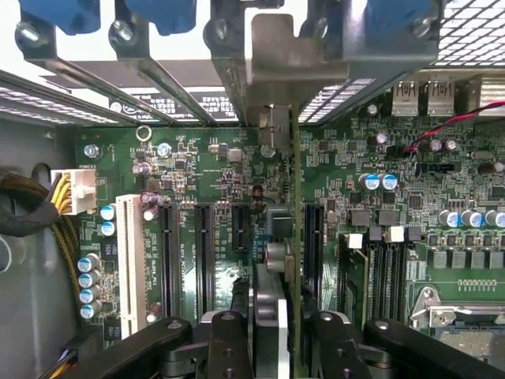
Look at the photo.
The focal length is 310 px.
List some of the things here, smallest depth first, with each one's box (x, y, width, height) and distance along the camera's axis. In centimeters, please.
1. red cable: [405, 100, 100, 52], 13.1 cm
2. black cable bundle: [0, 171, 80, 143], 13.3 cm
3. white power connector: [50, 169, 47, 46], 15.9 cm
4. green motherboard: [77, 118, 428, 210], 17.2 cm

